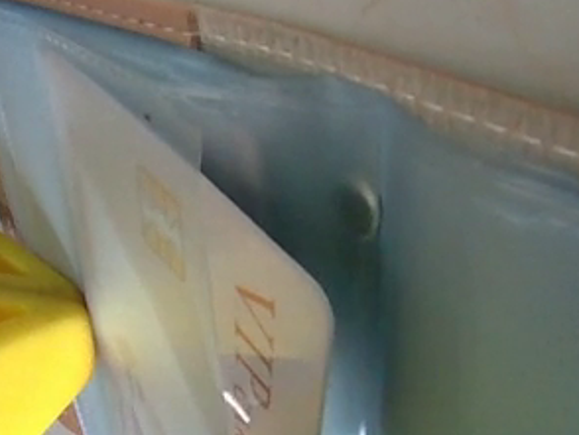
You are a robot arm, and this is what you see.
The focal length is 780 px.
Please tell me the depth of the spot at pixel <396, 205> as seen from the camera.
73 millimetres
Please tell me the depth of the spot at pixel <544, 219> as seen from the camera.
63 millimetres
Please tell me the depth of the spot at pixel <465, 97> as seen from the camera.
64 millimetres
Please tell me the depth of the spot at pixel <280, 123> as seen from the camera.
78 millimetres
Please tell me the depth of the spot at pixel <12, 36> as seen from the camera.
99 millimetres
Please tell me the depth of the spot at pixel <69, 115> as seen from the camera.
97 millimetres
Camera distance of the spot at pixel <34, 378>?
110 millimetres
How far from the spot at pixel <465, 97> is the spot at pixel <280, 123>?
21 millimetres
